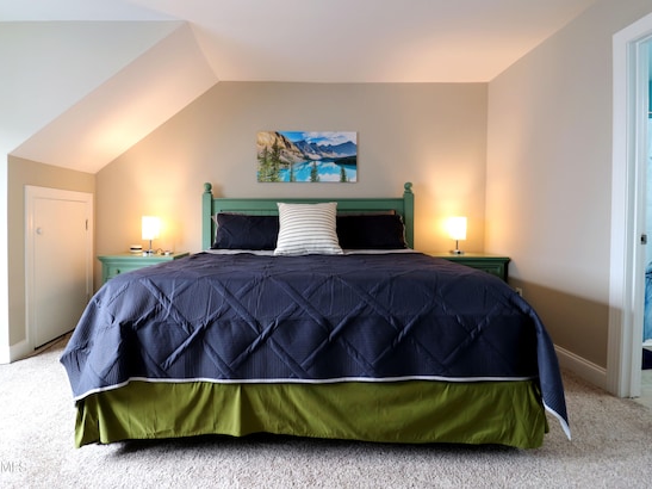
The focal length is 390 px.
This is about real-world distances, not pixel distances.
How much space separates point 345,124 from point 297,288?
243 cm

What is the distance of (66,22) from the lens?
254 cm

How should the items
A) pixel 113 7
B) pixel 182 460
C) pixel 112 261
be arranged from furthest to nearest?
pixel 112 261, pixel 113 7, pixel 182 460

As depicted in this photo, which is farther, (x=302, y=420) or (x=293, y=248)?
(x=293, y=248)

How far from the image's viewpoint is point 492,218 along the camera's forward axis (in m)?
3.66

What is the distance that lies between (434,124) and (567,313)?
2.00 meters

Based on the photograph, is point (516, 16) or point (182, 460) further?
point (516, 16)

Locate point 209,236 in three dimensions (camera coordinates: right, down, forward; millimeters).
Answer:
(-1084, -72, 3560)

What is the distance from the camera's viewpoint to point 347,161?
3.69 meters

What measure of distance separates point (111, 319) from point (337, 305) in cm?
93

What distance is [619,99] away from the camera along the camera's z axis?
87.4 inches

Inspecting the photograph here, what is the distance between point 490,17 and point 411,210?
1.60 meters

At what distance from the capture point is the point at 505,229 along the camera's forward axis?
135 inches

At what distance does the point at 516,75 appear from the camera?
326cm

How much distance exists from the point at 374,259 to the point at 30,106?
2.50 metres

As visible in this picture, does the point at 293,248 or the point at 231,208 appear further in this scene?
the point at 231,208

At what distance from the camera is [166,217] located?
3620 millimetres

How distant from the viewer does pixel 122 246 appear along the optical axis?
3603 millimetres

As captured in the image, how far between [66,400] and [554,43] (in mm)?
3811

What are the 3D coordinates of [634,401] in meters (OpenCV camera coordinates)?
(1.67, 0.85, 2.19)

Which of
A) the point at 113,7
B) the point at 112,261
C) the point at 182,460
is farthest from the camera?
the point at 112,261

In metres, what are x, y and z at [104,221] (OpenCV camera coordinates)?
(-2.09, -0.22, 3.59)

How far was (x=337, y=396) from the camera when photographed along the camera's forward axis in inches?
63.2
